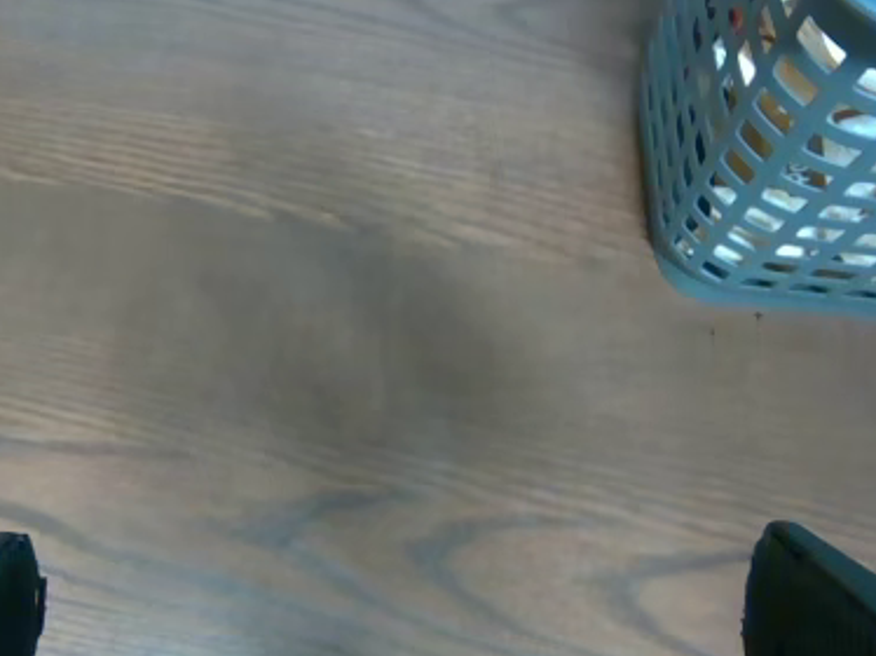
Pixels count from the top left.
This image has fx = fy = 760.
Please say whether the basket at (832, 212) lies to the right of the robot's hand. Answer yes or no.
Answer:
yes
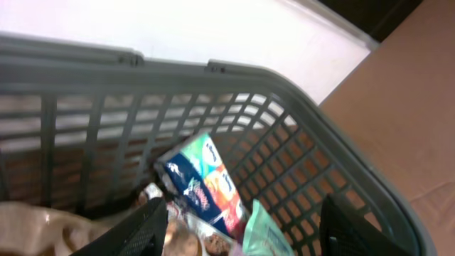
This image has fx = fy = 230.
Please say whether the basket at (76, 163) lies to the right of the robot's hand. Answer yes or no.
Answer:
no
